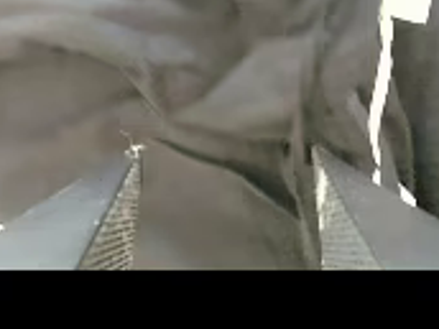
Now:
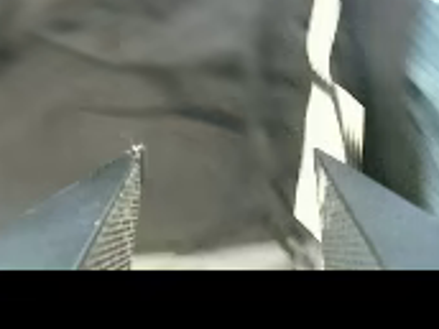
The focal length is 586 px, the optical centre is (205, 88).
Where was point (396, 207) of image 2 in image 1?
on the gripper
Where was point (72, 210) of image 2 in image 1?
on the gripper
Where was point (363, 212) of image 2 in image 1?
on the gripper
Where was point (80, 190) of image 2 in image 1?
on the gripper
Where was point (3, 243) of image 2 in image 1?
on the gripper
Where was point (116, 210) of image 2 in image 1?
on the gripper
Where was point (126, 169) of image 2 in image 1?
on the gripper
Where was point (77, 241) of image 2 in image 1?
on the gripper
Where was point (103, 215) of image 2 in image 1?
on the gripper
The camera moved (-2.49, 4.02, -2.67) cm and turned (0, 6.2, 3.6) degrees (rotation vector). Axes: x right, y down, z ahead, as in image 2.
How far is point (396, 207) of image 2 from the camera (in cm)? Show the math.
Same point in image 1: it moves with the camera, so can't triangulate
Estimated depth: about 12.6 cm
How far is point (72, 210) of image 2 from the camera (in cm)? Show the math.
Same point in image 1: it moves with the camera, so can't triangulate
Estimated depth: about 12.4 cm
